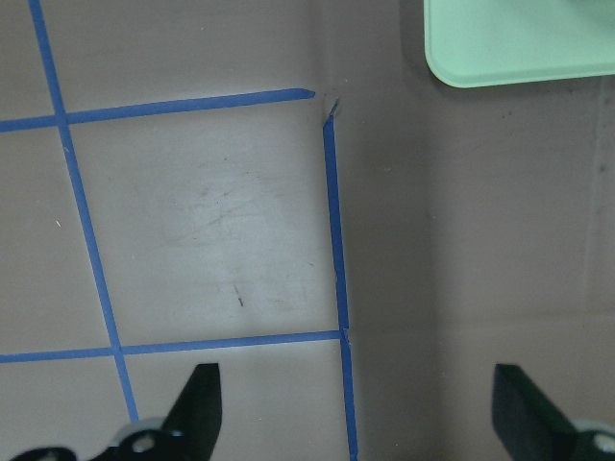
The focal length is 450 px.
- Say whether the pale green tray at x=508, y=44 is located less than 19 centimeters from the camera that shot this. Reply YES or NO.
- NO
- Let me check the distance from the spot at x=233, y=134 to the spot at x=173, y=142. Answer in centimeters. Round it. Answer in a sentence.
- The estimated distance from the spot at x=173, y=142 to the spot at x=233, y=134 is 6 centimeters.
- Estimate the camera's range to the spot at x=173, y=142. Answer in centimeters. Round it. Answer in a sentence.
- The spot at x=173, y=142 lies at roughly 41 centimeters from the camera.
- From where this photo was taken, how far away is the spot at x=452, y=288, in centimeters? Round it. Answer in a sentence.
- The z-distance from the camera to the spot at x=452, y=288 is 44 centimeters.
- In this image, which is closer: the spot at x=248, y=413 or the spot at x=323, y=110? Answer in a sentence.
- In the comparison between the spot at x=248, y=413 and the spot at x=323, y=110, the closer to the camera is the spot at x=323, y=110.
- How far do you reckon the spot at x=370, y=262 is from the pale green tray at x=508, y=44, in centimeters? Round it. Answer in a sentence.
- From the spot at x=370, y=262 to the pale green tray at x=508, y=44 it is 22 centimeters.
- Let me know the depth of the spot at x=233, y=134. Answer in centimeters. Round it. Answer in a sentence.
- The distance between the lens and the spot at x=233, y=134 is 40 centimeters.
